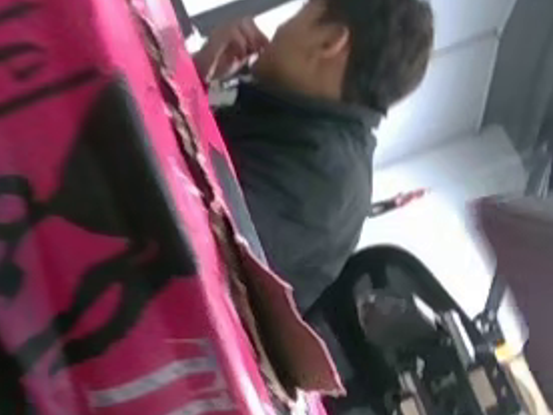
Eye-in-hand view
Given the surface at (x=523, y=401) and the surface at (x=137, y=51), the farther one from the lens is the surface at (x=523, y=401).
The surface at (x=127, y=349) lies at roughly 8.8 centimeters from the camera.
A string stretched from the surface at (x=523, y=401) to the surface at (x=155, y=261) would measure 31.8 centimeters.
